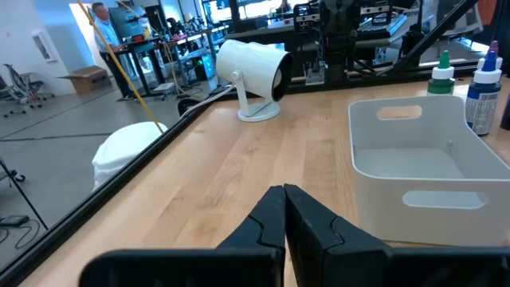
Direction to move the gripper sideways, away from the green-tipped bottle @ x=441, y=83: left.
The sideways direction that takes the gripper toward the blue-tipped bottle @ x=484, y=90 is right.
